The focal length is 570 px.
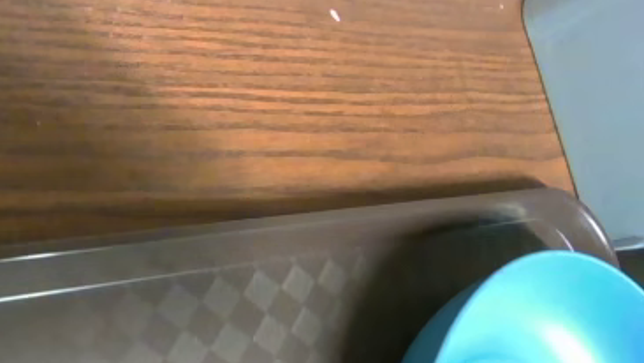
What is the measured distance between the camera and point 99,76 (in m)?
0.21

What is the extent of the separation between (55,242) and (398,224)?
0.15 metres

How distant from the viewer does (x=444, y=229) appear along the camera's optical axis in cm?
29.4

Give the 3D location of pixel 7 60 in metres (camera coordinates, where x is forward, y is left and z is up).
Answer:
(0.197, 0.113, 0.044)

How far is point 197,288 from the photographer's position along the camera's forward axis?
0.21 meters

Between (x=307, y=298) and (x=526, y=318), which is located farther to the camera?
(x=526, y=318)

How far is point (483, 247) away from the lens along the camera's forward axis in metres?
0.31

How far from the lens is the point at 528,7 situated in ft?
1.26

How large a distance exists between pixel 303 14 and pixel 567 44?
172 millimetres

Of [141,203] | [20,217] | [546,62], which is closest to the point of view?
[20,217]

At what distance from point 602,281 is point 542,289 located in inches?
1.06

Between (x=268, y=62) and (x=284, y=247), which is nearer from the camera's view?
(x=284, y=247)

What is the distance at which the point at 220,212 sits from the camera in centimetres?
22.8

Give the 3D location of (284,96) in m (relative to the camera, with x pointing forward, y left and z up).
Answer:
(0.263, 0.018, 0.038)

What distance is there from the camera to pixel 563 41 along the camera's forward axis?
1.195 ft

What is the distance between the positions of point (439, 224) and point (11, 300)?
0.650ft

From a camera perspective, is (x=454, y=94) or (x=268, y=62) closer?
(x=268, y=62)

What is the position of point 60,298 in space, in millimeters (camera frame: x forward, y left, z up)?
(181, 88, -39)

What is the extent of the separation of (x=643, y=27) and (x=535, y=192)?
0.10 metres

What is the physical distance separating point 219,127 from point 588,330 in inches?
8.15

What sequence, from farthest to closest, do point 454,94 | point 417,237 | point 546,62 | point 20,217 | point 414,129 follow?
point 546,62 → point 454,94 → point 414,129 → point 417,237 → point 20,217

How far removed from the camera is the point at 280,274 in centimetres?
23.2

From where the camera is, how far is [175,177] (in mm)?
221
